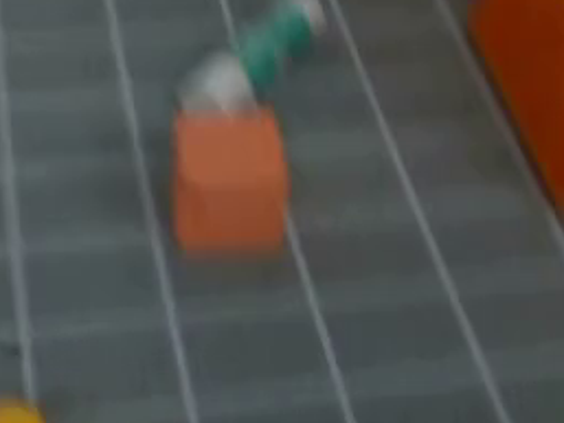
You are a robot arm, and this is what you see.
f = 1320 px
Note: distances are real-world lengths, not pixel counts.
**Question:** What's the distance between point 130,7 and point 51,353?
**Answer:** Roughly 205 mm

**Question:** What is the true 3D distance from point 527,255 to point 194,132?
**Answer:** Roughly 133 mm

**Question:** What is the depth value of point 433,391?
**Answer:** Roughly 446 mm

